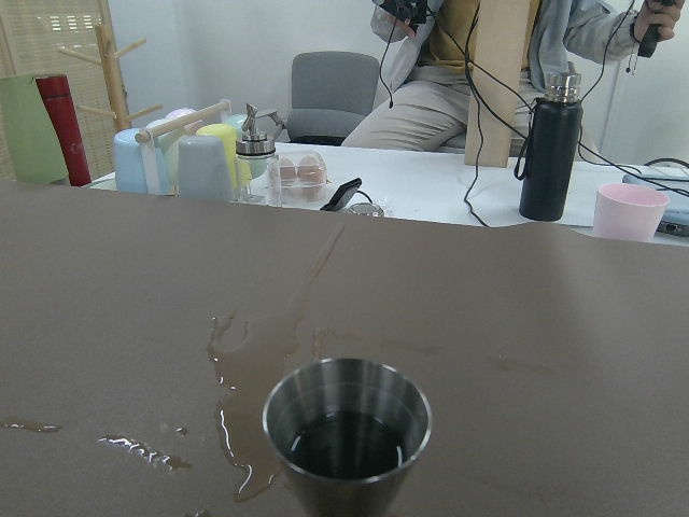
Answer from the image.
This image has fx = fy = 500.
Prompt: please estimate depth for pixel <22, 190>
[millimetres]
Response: 660 millimetres

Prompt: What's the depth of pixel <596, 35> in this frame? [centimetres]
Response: 127 centimetres

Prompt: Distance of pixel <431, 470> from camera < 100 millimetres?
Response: no

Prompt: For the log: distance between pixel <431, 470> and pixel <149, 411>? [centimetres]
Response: 17 centimetres

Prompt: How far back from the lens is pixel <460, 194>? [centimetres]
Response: 95 centimetres

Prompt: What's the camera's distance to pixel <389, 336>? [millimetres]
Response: 369 millimetres

